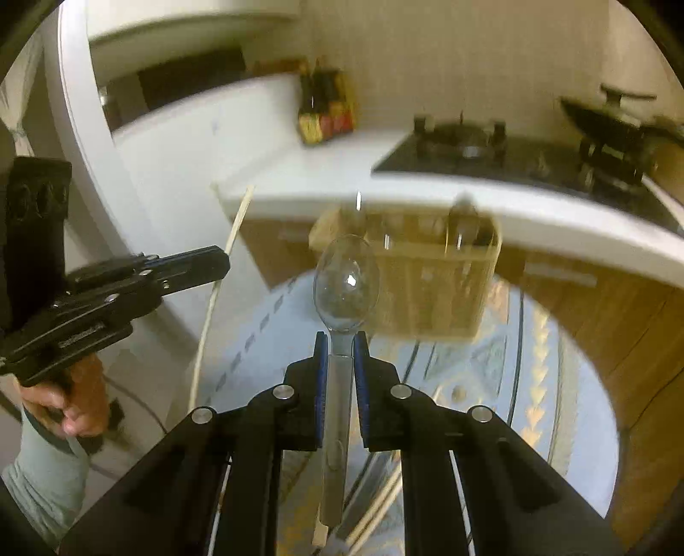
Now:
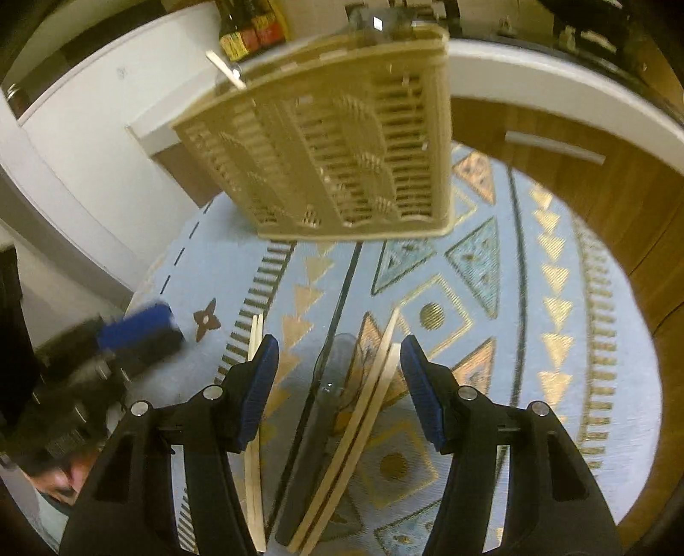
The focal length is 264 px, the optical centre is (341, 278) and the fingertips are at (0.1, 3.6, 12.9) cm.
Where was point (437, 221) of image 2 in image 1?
[470, 335]
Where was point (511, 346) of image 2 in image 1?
[504, 414]
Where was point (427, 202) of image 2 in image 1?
[468, 323]
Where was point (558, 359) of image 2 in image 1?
[534, 422]
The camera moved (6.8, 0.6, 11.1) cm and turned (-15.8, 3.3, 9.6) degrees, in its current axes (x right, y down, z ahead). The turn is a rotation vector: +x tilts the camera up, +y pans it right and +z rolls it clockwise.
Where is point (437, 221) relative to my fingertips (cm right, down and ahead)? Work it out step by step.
Same point in image 1: (470, 335)
Lens distortion: too large to triangulate
Depth by eye ≈ 18.5 cm
Right of the camera ≈ 7.2 cm
Down from the camera ≈ -4.2 cm
From the fingertips = (right, down, depth) − fingertips = (7.2, -4.2, 18.5) − (0.1, 3.6, 12.9) = (7.1, -7.8, 5.6) cm
Is that point where the fingertips would close? no
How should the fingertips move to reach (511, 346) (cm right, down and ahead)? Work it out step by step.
Same point in image 1: (504, 414)
Lens distortion: too large to triangulate
Depth by eye ≈ 14.3 cm
Right of the camera ≈ 11.2 cm
Down from the camera ≈ 4.5 cm
From the fingertips = (right, down, depth) − fingertips = (11.2, 4.5, 14.3) − (0.1, 3.6, 12.9) = (11.1, 0.9, 1.4) cm
Is that point where the fingertips would close? no
